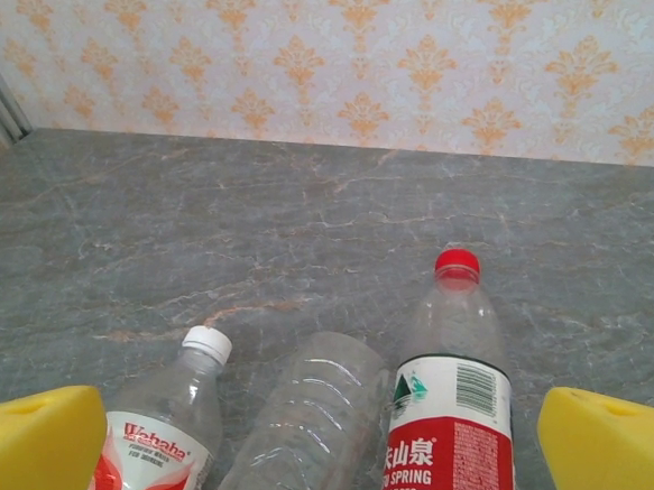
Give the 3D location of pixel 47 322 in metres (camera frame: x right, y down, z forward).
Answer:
(-0.244, 0.068, 0.376)

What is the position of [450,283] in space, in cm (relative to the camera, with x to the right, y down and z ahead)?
(8.5, 2.6, 30.4)

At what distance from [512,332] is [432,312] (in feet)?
0.279

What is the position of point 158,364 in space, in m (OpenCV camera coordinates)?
(-0.129, 0.092, 0.334)

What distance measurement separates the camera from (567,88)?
428mm

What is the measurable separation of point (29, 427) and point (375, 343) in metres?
0.277

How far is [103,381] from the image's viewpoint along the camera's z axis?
0.328 meters

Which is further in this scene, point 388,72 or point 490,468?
point 388,72

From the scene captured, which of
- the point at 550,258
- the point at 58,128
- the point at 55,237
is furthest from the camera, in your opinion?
the point at 58,128

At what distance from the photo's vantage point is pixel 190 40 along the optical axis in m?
0.514

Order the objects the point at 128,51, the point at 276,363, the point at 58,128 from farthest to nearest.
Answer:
the point at 58,128
the point at 128,51
the point at 276,363

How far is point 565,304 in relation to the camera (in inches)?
13.29

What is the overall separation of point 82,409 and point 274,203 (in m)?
0.390

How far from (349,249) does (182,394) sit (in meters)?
0.202

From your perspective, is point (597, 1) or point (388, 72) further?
point (388, 72)

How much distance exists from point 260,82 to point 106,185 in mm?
226

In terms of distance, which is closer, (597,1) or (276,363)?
(276,363)

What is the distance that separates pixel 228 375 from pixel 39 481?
0.257 meters

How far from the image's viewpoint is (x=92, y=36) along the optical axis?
21.67 inches

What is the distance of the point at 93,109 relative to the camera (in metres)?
0.634

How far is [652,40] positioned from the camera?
1.258ft

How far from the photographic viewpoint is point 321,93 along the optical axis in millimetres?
509

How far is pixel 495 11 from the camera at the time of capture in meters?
0.403
